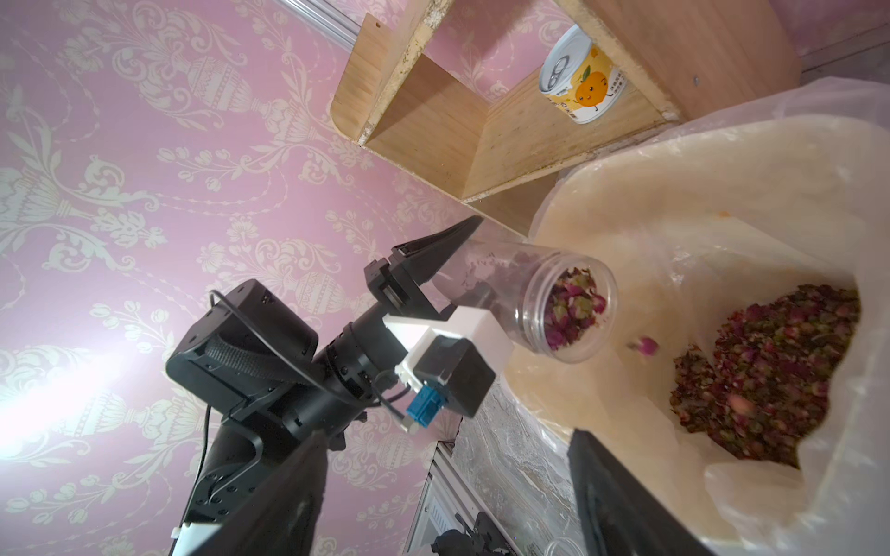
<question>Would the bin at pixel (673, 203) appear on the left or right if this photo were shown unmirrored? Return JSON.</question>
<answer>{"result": "right"}</answer>
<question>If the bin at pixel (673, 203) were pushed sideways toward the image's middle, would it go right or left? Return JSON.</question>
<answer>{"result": "left"}</answer>
